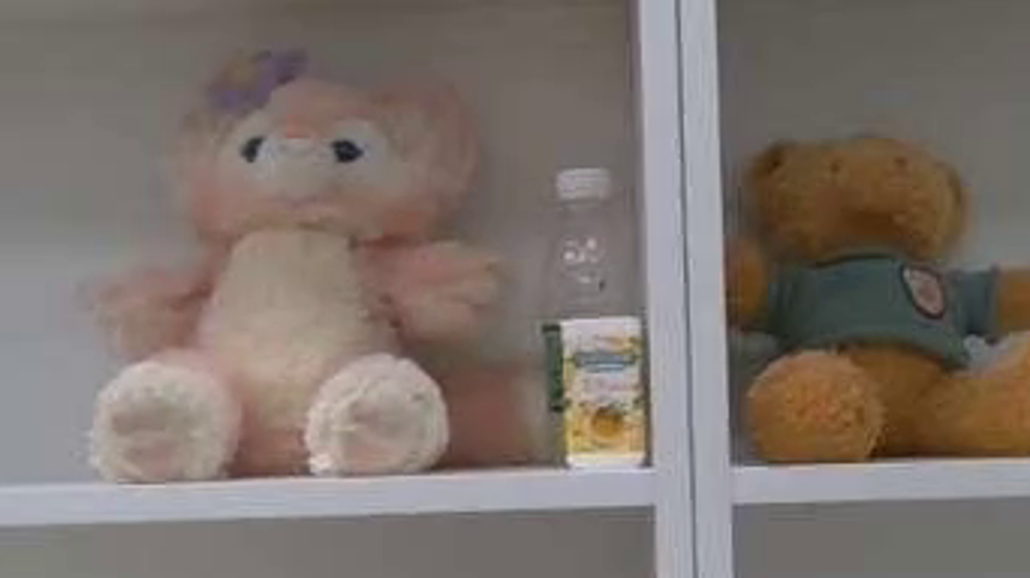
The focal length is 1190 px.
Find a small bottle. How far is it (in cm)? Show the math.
Pixel: (594, 332)
Opposite edges: (546, 321), (639, 316)
Size in pixels = √((639 − 546)² + (321 − 316)²) = 93 px
Actual size ≈ 5.1 cm
Depth = focal length × actual size / size in pixels = 1190 × 5.1 / 93 = 65.3 cm
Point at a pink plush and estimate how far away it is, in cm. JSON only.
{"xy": [272, 365], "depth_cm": 67.3}
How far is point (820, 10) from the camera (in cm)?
83.8
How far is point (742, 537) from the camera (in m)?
0.83
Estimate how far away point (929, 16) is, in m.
0.84
